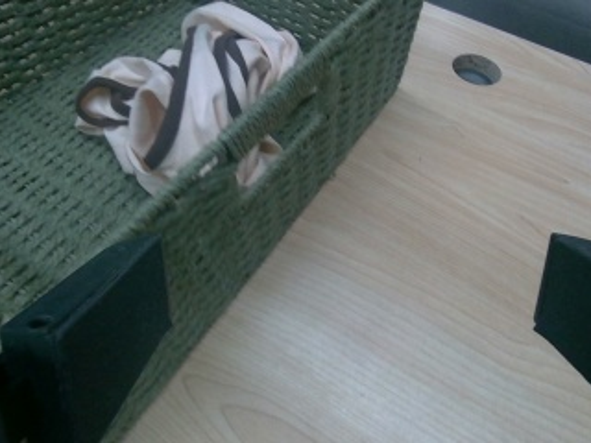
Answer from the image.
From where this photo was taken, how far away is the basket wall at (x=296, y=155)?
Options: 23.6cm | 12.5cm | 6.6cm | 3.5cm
23.6cm
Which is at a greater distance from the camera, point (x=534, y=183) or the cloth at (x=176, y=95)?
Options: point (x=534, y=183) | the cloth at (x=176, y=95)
point (x=534, y=183)
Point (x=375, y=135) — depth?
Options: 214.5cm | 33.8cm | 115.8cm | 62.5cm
33.8cm
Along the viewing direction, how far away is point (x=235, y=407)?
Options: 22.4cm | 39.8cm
22.4cm
